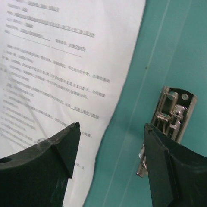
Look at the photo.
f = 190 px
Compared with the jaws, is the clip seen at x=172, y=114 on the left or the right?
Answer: Right.
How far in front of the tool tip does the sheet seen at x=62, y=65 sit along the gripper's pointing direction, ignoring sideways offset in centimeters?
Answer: Approximately 10.6 centimetres.
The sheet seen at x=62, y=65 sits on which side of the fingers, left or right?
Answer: Left.
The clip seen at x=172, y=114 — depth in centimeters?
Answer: Approximately 18.8 centimetres.
